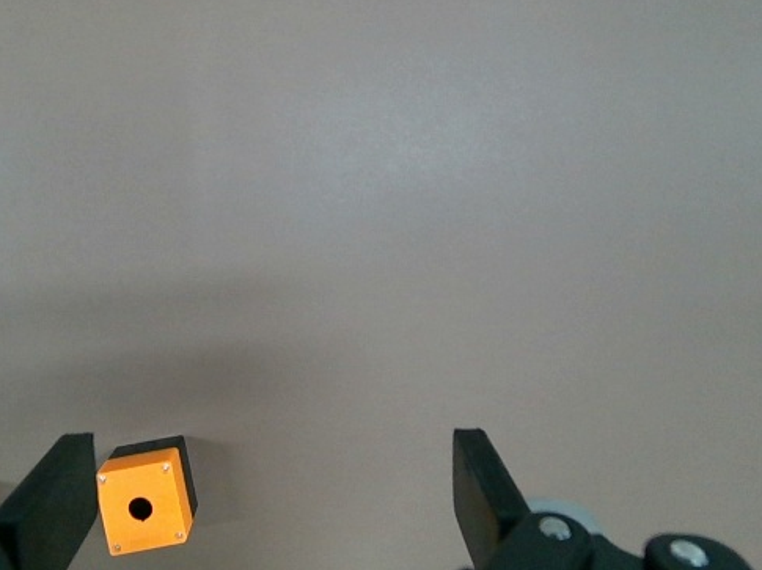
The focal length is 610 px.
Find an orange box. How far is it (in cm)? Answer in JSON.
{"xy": [145, 481], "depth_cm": 55.1}
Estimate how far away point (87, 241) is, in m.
0.60
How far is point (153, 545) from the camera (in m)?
0.55
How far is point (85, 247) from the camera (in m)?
0.60
